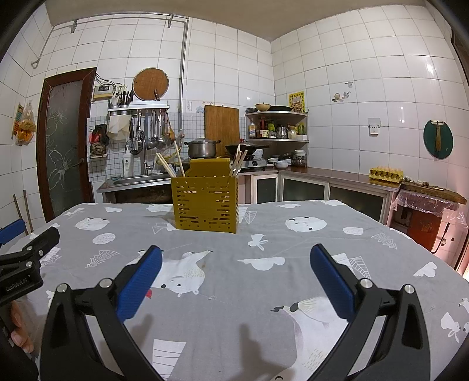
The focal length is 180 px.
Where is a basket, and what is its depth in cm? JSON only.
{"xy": [204, 202], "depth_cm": 40.6}
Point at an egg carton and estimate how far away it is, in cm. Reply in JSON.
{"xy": [385, 173], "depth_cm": 105.5}
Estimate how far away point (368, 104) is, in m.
1.25
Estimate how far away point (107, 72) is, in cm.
112.0
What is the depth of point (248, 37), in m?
1.85
